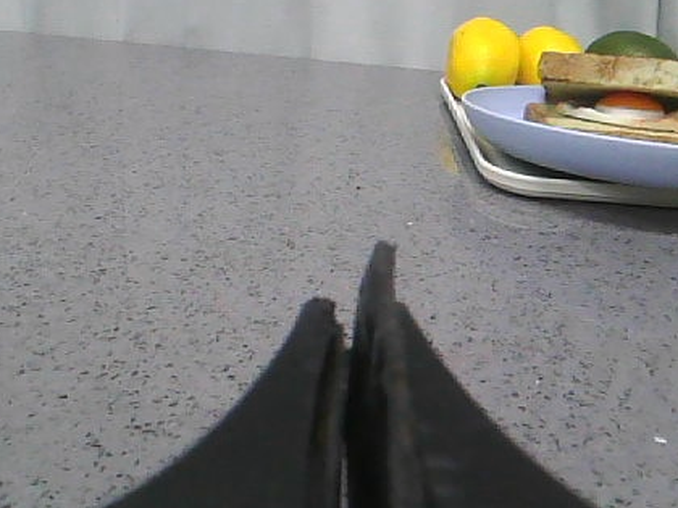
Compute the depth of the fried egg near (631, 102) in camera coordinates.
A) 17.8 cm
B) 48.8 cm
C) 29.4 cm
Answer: B
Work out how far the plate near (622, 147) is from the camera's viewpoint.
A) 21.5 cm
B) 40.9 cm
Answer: B
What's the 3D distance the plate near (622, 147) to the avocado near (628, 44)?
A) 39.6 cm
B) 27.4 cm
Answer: B
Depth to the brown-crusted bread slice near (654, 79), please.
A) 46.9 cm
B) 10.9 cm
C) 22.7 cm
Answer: A
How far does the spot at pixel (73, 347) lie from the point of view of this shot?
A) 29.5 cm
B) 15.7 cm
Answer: A
